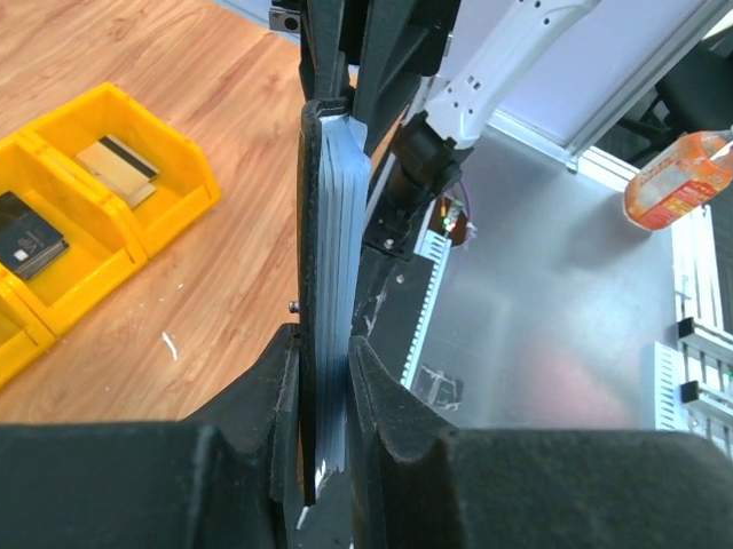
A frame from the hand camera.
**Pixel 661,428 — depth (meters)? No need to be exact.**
0.68

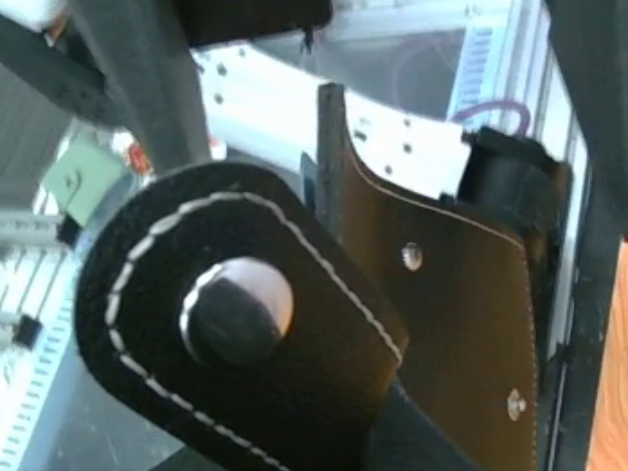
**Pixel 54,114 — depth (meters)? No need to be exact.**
2.37

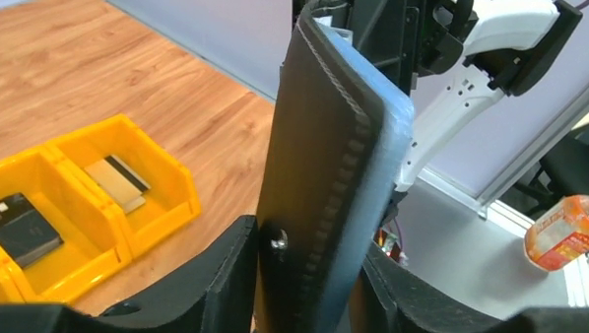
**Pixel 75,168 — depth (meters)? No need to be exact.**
0.53

